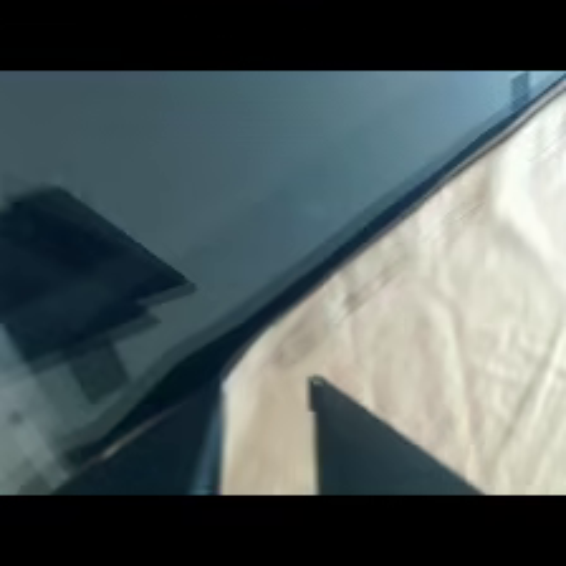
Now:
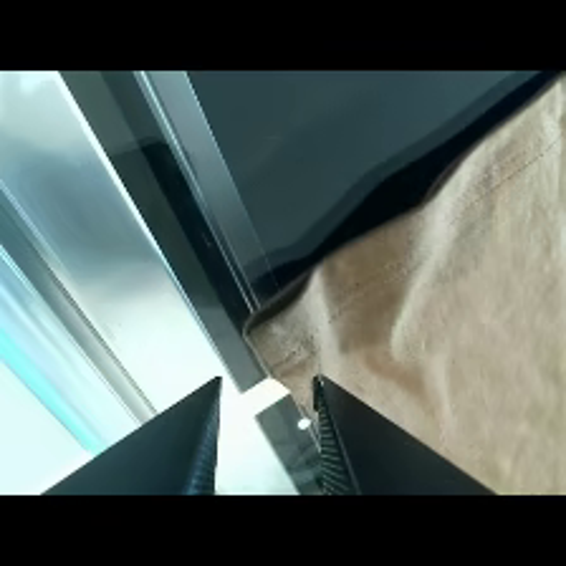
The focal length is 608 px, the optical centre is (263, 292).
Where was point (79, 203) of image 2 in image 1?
out of view
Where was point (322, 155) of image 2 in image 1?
[124, 338]
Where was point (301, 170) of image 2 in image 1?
[104, 353]
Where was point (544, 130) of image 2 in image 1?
[332, 305]
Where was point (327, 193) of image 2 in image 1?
[131, 371]
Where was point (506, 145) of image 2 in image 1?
[300, 319]
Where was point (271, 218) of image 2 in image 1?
[75, 398]
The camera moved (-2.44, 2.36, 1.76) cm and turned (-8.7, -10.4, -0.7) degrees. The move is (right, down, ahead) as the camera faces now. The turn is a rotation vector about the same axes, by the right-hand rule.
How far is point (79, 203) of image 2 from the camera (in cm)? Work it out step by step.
Match in image 1: out of view, so can't triangulate
Depth ≈ 14.7 cm
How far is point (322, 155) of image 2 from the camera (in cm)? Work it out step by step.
Match in image 1: (124, 338)
Lens distortion: small
With the camera's turn undone = (124, 338) rotated by (8.7, 10.4, 0.7) degrees = (237, 244)
Parallax in y = 244 - 155 = 89 px
Pixels from centre = 244 - 292 = -48 px
Depth = (focal length · move down - pixels from centre · move ahead) / parallax = (608 · 2.36 - (-48) · 1.76) / 89 = (1434.88 - (-84.48)) / 89 = 1519.36 / 89 = 17.1 cm
